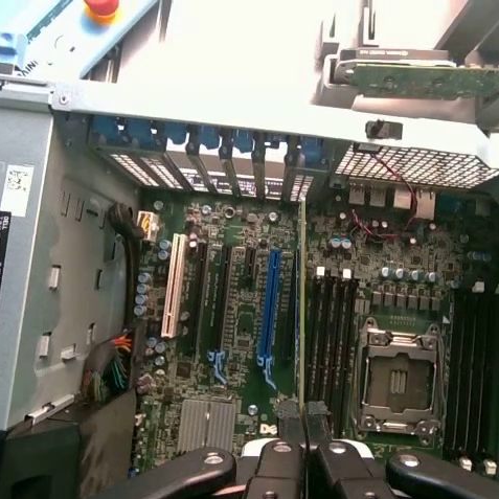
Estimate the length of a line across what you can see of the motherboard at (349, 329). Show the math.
Real span ≈ 27.5 cm
Endpoints: (144, 331), (464, 328)
Span in the image = √((464 − 144)² + (331 − 328)²) = 320 px
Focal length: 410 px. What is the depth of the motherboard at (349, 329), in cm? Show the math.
Distance = focal length × real span ÷ span in the image = 410 × 27.5 ÷ 320 = 35.2 cm
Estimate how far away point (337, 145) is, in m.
0.258
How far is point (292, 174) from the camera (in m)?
0.270
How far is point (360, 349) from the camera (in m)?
0.351
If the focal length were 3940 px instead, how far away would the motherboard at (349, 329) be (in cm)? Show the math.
Distance = focal length × real span ÷ span in the image = 3940 × 27.5 ÷ 320 = 338.6 cm
